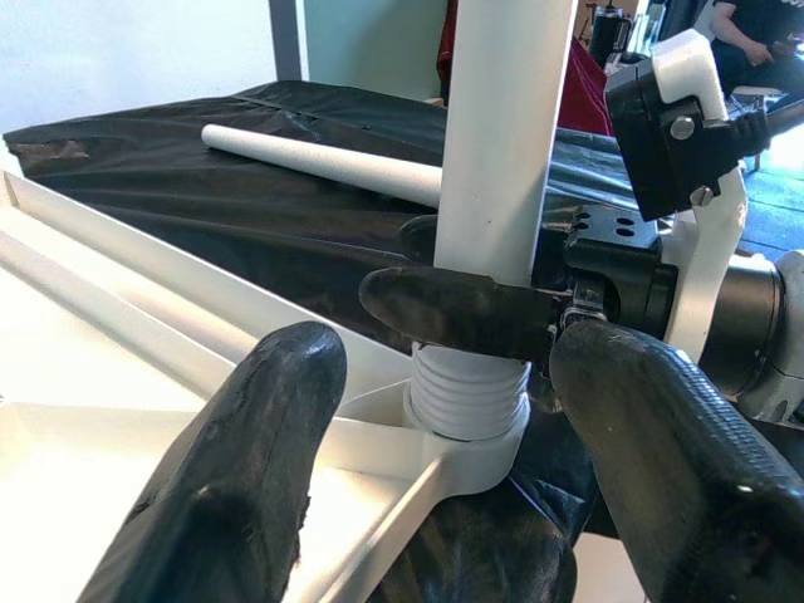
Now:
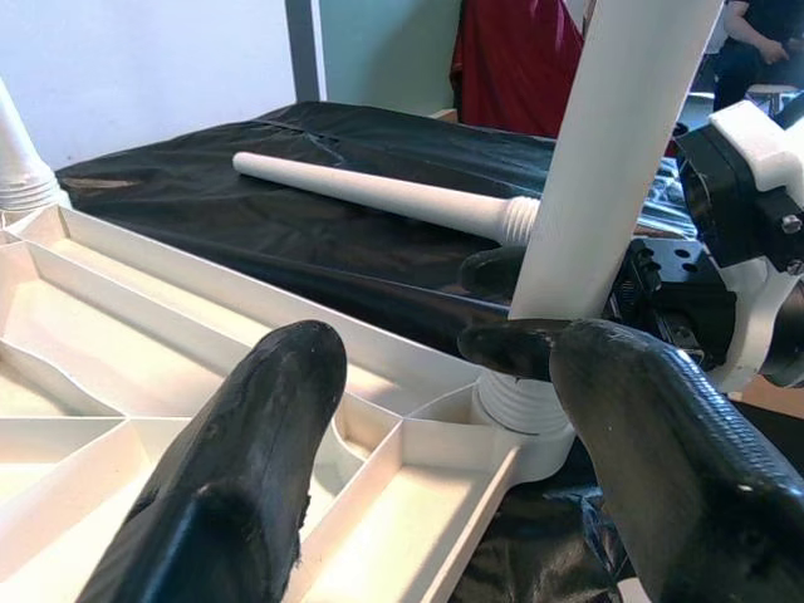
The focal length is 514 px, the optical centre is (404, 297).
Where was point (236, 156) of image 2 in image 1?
[206, 128]
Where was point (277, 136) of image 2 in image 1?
[252, 112]
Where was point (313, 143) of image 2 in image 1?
[289, 120]
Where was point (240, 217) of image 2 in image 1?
[203, 189]
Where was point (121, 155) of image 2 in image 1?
[84, 123]
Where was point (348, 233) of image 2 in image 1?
[316, 208]
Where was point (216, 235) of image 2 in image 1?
[175, 206]
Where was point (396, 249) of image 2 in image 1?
[364, 226]
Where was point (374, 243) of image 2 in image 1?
[343, 219]
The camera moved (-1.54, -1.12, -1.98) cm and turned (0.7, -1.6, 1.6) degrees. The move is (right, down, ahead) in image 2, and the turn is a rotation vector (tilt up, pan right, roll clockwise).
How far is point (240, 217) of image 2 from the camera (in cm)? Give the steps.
Same point in image 1: (203, 189)
Lens distortion: small
Without the rotation = (203, 189) rotated by (-0.7, 1.6, -1.6) degrees = (217, 202)
Disparity in x = 217 − 240 = -23 px
Pixels from centre = 217 − 404 = -187 px
Depth = (focal length × move right − pixels from centre × move ahead) ÷ disparity = (514 × (-1.54) − (-187) × (-1.98)) ÷ (-23) = (-791.56 − 370.26) ÷ (-23) = -1161.82 ÷ (-23) = 50.5 cm
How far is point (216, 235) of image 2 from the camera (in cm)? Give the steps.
Same point in image 1: (175, 206)
Lens distortion: small
Without the rotation = (175, 206) rotated by (-0.7, 1.6, -1.6) degrees = (190, 220)
Disparity in x = 190 − 216 = -26 px
Pixels from centre = 190 − 404 = -214 px
Depth = (focal length × move right − pixels from centre × move ahead) ÷ disparity = (514 × (-1.54) − (-214) × (-1.98)) ÷ (-26) = (-791.56 − 423.72) ÷ (-26) = -1215.28 ÷ (-26) = 46.7 cm
